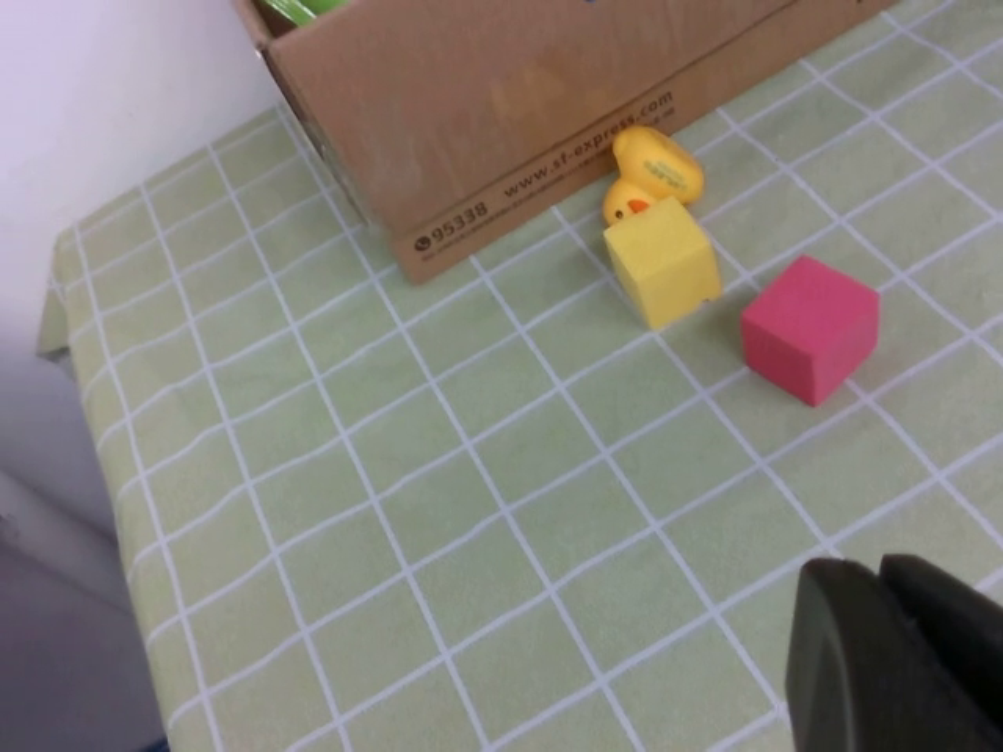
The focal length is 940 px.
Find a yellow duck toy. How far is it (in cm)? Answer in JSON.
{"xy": [660, 171], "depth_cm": 43.9}
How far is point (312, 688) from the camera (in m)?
0.39
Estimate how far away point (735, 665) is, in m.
0.35
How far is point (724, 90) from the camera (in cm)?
48.9
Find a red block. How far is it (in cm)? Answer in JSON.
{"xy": [809, 329], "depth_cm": 37.3}
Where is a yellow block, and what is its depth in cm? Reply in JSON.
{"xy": [660, 249], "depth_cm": 41.4}
